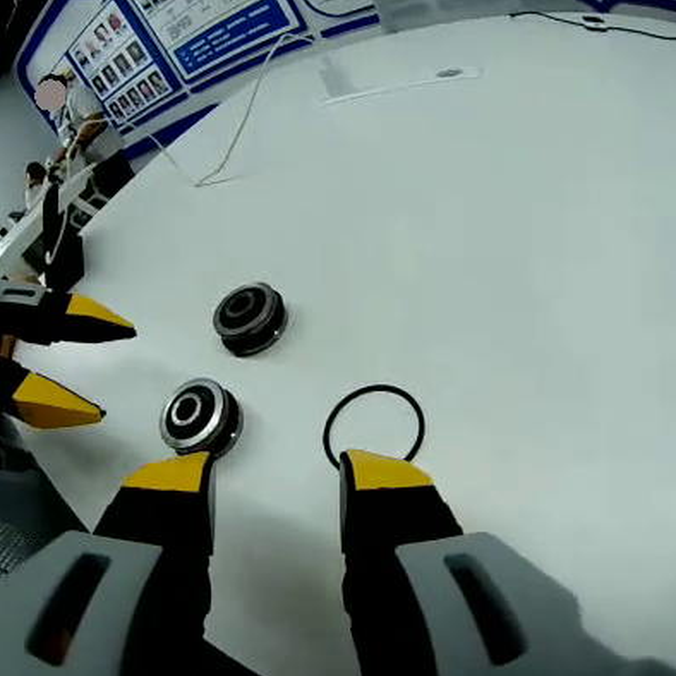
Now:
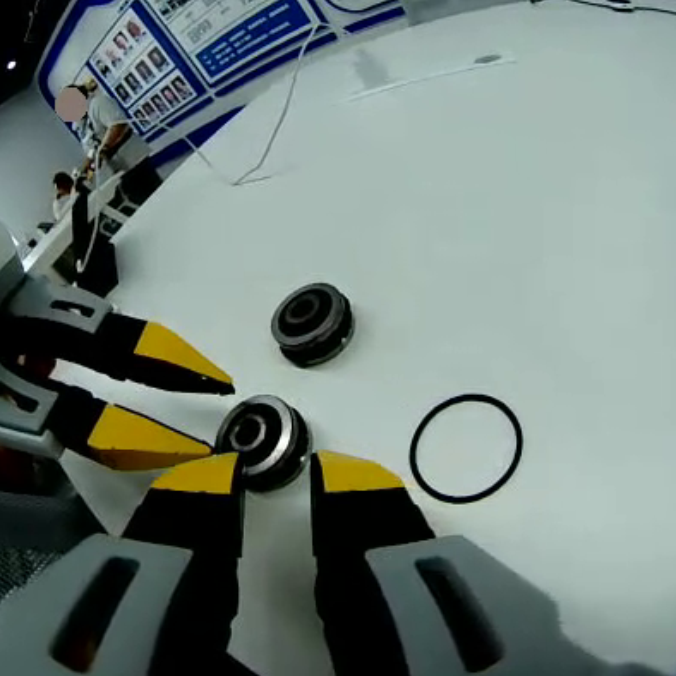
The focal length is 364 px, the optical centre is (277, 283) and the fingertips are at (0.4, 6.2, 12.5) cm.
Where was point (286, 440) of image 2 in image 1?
[217, 417]
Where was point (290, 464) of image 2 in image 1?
[220, 439]
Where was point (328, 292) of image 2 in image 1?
[264, 290]
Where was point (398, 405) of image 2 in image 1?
[319, 391]
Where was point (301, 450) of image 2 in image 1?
[231, 427]
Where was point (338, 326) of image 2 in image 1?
[270, 320]
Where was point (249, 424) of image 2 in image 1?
[187, 402]
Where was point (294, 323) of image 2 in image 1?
[232, 317]
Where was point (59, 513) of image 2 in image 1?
[24, 489]
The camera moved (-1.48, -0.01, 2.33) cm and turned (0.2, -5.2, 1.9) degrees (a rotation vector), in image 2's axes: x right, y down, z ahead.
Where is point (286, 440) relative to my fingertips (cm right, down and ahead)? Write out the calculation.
In image 1: (217, 417)
Lens distortion: too large to triangulate
Estimated depth: about 13.6 cm
Right of the camera: about 0.4 cm
Down from the camera: about 6.3 cm
Offset = (right, down, depth) - fingertips = (0.4, 6.3, 13.6) - (0.4, 6.2, 12.5) = (0.0, 0.1, 1.1) cm
Would closing now pinch that exact spot? maybe
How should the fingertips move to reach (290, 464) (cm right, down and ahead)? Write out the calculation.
In image 1: (220, 439)
Lens distortion: too large to triangulate
Estimated depth: about 13.6 cm
Right of the camera: about 0.5 cm
Down from the camera: about 7.4 cm
Offset = (right, down, depth) - fingertips = (0.5, 7.4, 13.6) - (0.4, 6.2, 12.5) = (0.1, 1.2, 1.1) cm
Would closing now pinch that exact spot? maybe
